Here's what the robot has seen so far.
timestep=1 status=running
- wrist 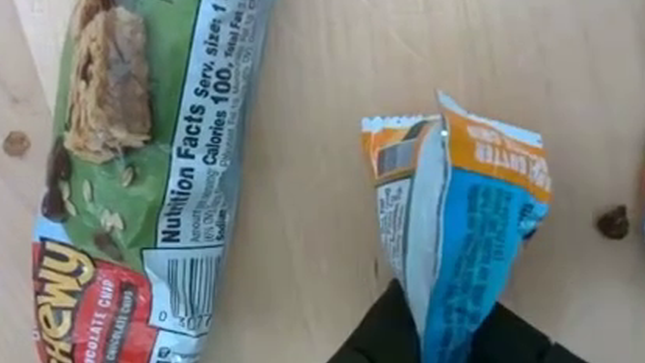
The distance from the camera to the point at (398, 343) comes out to 2.8 inches.
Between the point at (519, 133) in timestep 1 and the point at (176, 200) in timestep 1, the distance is 2.6 inches.
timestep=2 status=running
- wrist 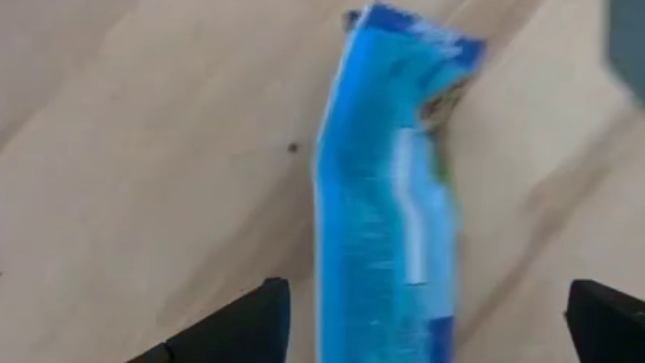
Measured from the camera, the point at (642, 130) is 5.6 inches away.
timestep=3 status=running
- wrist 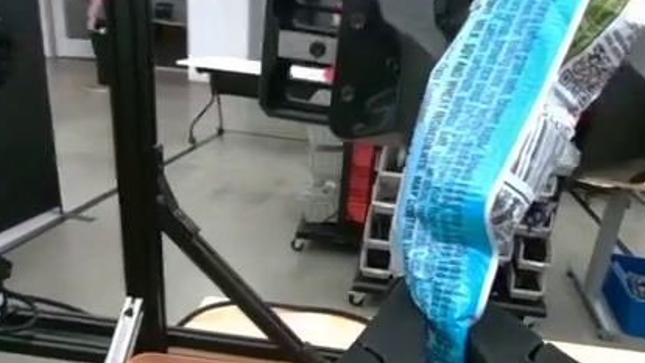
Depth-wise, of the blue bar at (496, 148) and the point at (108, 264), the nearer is the blue bar at (496, 148).
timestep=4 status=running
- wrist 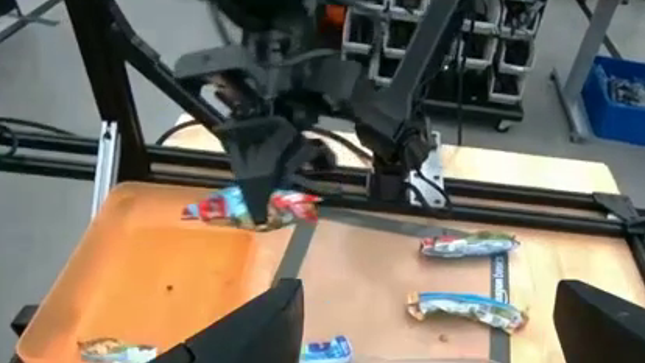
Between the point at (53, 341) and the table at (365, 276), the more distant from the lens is the table at (365, 276).
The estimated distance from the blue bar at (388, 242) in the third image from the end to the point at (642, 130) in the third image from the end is 3.4 inches.
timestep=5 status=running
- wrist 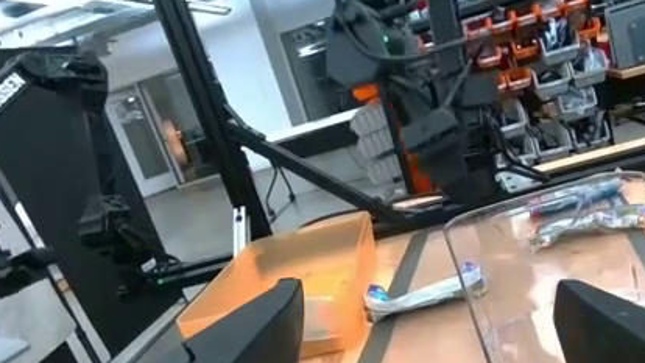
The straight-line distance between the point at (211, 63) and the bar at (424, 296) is 19.6 inches.
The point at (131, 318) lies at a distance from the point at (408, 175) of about 73.3 inches.
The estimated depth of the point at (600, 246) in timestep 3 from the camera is 96.7 inches.
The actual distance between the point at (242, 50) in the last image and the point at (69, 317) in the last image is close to 132.4 inches.
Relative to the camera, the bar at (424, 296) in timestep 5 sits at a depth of 19.6 inches.
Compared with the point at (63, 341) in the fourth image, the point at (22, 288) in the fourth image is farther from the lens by 43.8 inches.
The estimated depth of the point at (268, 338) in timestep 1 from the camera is 4.6 inches.
